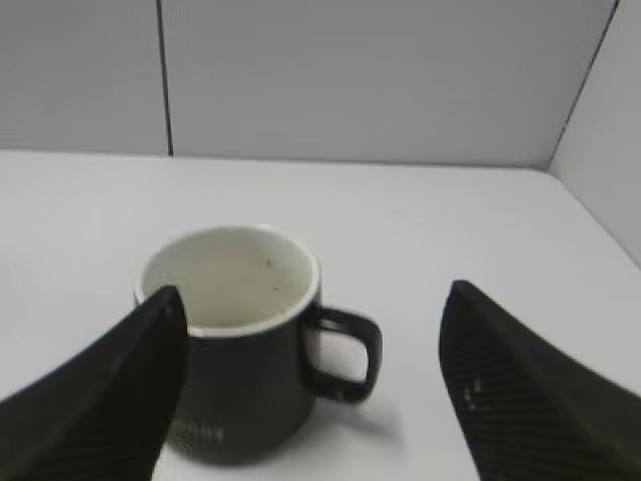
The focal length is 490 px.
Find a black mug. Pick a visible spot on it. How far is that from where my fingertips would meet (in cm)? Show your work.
Where the fingertips would meet: at (317, 325), depth ~ 12.1 cm
Black mug: at (235, 341), depth ~ 18.8 cm
Ahead = object depth - fingertip depth = 18.8 - 12.1 = 6.7 cm
Right of the fingertips ~ -3.2 cm
Down from the fingertips ~ 2.0 cm
Distance = sqrt(ahead**2 + right**2 + down**2) = sqrt(6.7**2 + (-3.2)**2 + 2.0**2) = 7.7 cm
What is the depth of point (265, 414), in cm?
21.5
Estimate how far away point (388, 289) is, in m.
0.347
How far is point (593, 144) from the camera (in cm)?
45.6
